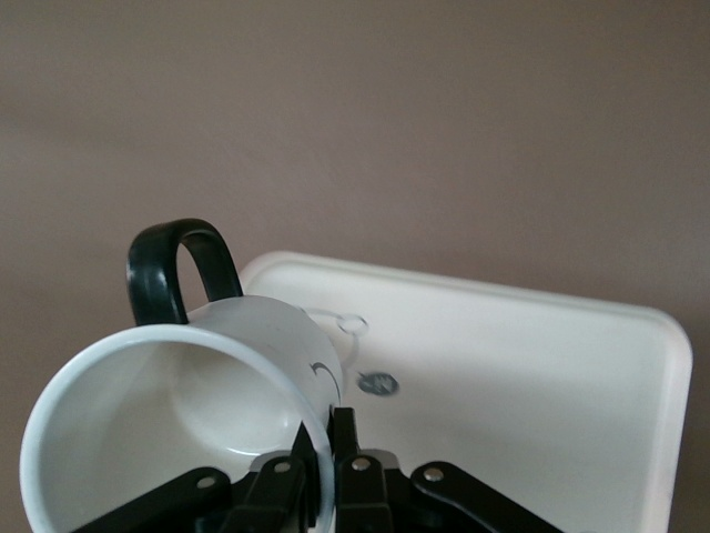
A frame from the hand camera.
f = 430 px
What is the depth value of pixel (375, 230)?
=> 0.297 meters.
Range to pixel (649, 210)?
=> 0.295 meters.
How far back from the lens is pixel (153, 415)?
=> 0.175 meters.
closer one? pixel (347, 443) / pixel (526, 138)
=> Pixel (347, 443).
